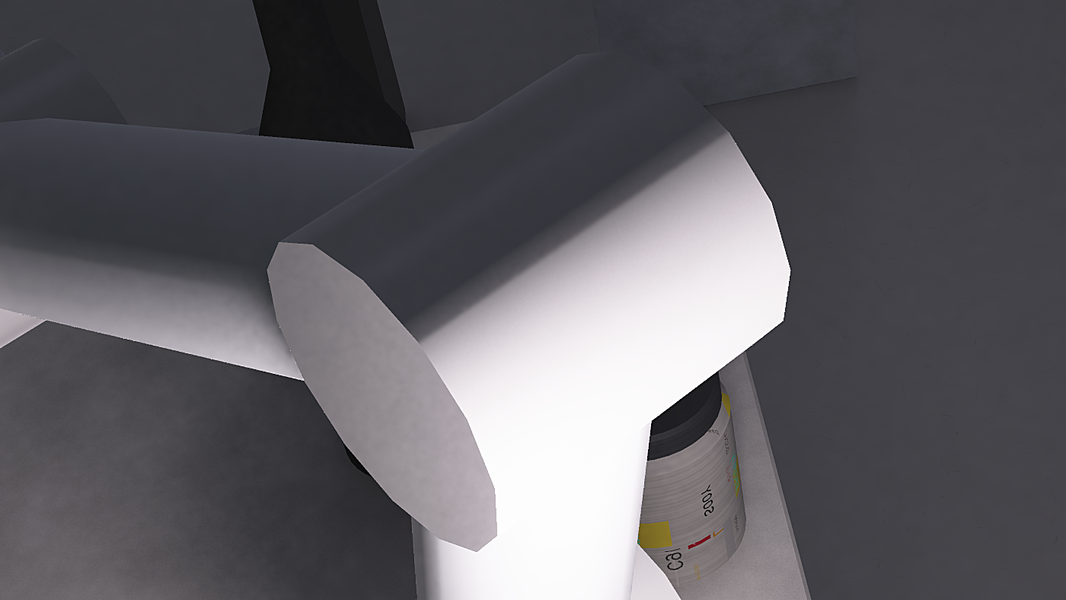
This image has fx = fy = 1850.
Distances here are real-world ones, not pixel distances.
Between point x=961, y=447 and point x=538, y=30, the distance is 1.2 meters.
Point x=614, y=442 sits 0.5 meters from the camera.
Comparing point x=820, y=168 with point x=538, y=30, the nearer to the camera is point x=820, y=168.
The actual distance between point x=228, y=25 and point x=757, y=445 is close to 2.4 meters.
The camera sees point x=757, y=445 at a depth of 0.9 meters.
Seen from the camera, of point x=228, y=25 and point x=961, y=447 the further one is point x=228, y=25.
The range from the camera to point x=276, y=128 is 0.8 meters.
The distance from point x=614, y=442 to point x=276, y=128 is 0.4 meters.
